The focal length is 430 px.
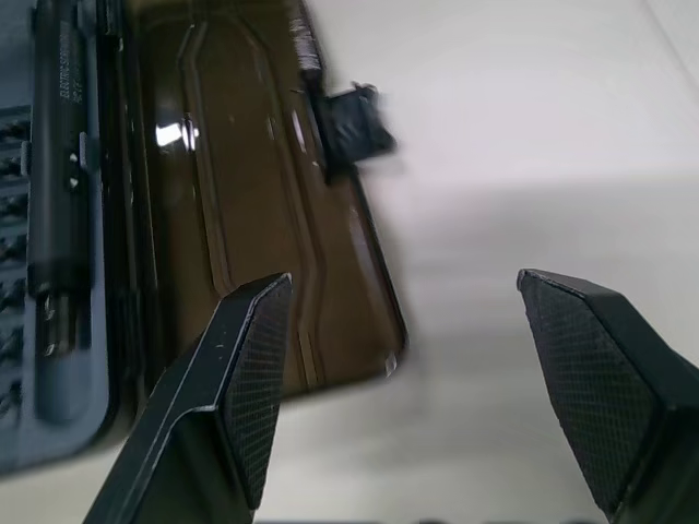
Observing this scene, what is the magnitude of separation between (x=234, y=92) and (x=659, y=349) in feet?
0.569

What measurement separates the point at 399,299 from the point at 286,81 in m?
0.107

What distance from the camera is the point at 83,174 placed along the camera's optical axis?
148mm

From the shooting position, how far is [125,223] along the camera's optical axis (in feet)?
0.506

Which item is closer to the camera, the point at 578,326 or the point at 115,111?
the point at 578,326

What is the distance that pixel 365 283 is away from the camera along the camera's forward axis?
0.150 m

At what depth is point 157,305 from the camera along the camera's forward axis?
14.7 cm

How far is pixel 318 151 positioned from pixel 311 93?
0.096 ft

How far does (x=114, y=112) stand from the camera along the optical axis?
0.171 meters

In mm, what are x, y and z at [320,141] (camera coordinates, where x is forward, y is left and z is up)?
(173, 9, 48)

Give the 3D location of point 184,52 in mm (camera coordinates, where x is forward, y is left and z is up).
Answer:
(190, 71, 93)

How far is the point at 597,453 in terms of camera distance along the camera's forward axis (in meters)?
0.070

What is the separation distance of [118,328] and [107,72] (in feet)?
0.368

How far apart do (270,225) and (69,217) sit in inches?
2.60

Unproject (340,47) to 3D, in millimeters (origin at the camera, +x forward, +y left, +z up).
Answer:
(194, 2, 97)

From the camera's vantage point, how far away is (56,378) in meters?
0.124

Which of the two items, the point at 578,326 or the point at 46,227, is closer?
the point at 578,326

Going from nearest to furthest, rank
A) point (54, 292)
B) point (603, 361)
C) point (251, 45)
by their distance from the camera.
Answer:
point (603, 361), point (54, 292), point (251, 45)

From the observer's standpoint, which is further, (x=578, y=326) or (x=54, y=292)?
(x=54, y=292)

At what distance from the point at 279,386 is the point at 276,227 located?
86mm

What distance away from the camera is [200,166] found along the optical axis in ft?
0.554

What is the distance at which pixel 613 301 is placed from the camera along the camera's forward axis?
0.243 feet

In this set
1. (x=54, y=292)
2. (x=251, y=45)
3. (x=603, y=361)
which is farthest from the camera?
(x=251, y=45)
